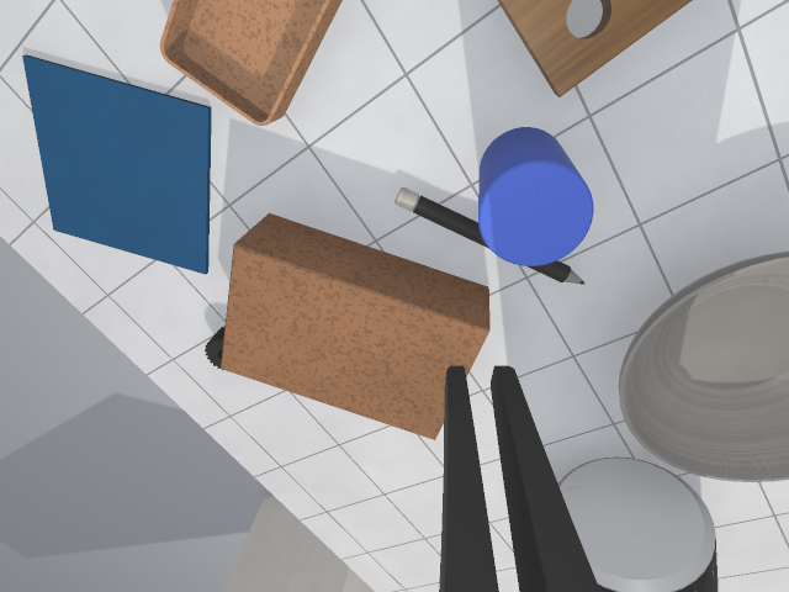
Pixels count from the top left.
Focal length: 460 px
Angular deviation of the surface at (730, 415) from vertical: 54°
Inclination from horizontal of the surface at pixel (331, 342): 0°
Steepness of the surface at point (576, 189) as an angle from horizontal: 0°
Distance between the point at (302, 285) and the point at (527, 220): 3.7 inches
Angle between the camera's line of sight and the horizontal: 58°
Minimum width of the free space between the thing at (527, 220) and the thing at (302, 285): 1.5 inches
